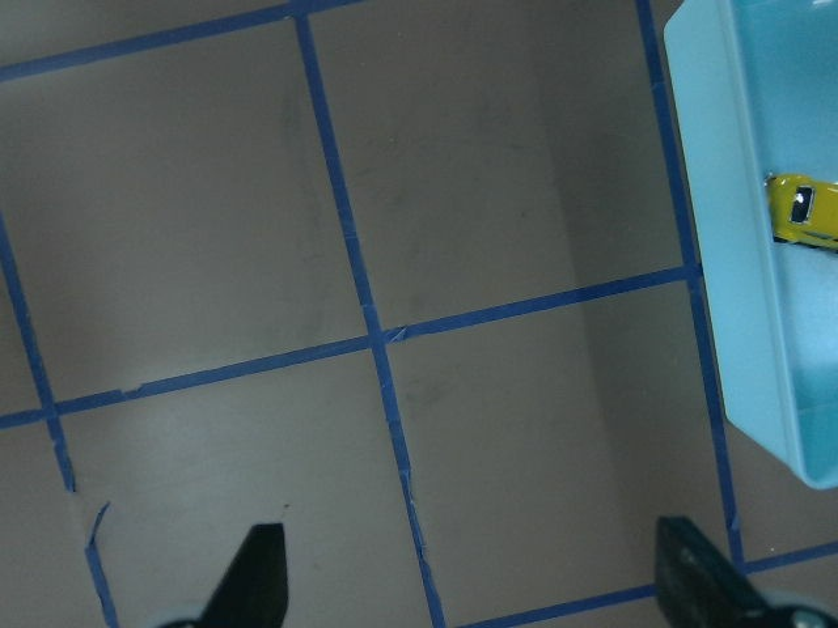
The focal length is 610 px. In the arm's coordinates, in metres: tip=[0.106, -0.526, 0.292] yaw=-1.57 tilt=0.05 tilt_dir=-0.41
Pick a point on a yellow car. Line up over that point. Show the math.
Yellow car: pixel (801, 202)
Spot straight below the gripper: (431, 366)
Gap right in the picture ≈ 0.257 m
Gap up in the picture ≈ 0.113 m
Picture right, in the arm's axes = (cos(yaw), sin(yaw)) = (cos(-1.57), sin(-1.57)) = (0.001, -1.000)
Picture up, in the arm's axes = (-sin(yaw), cos(yaw)) = (1.000, 0.001)
Move = gap right × picture right + gap up × picture up = 0.257 × (0.001, -1.000) + 0.113 × (1.000, 0.001) = (0.113, -0.257) m
Target = tip + move = (0.106, -0.526) + (0.113, -0.257) = (0.219, -0.783) m
Distance to move = √(0.113² + (-0.257)²) = 0.281 m
Lined up before moving (within 0.02 m)? 0.281 ≥ 0.02, so no
